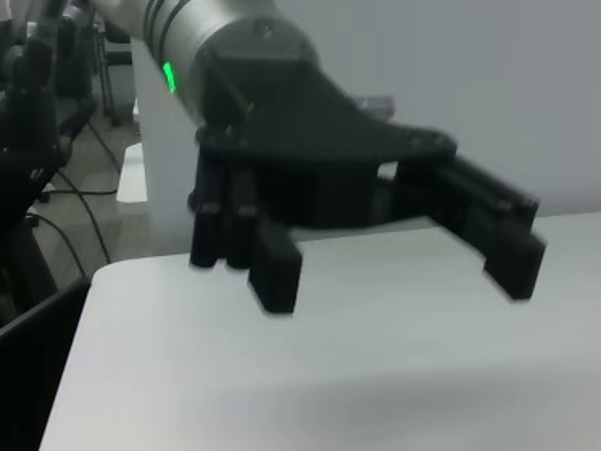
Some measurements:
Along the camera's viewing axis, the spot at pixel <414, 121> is 79.4 cm out.
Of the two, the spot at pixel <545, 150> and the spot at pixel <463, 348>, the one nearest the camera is the spot at pixel <463, 348>.
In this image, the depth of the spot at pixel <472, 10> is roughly 77.4 cm.
